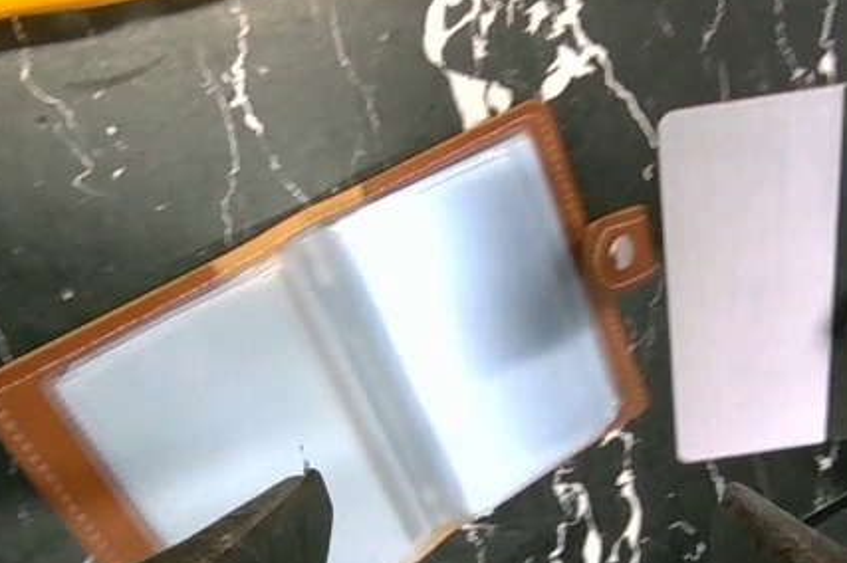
How far should I advance the hand so its fingertips are level with the wallet at column 385, row 347?
A. 0.071 metres
B. 0.341 metres
C. 0.155 metres
D. 0.748 metres
Answer: A. 0.071 metres
How much do the fingers need to go left or right to get in line with the wallet at column 385, row 347?
A. left by 0.034 metres
B. right by 0.034 metres
Answer: A. left by 0.034 metres
You're trying to reach the grey credit card at column 796, row 169. Move left or right?
A. right
B. left
Answer: A. right
Still short of the grey credit card at column 796, row 169 after the jaws advance 0.03 metres straight ahead?
A. No
B. Yes
Answer: B. Yes
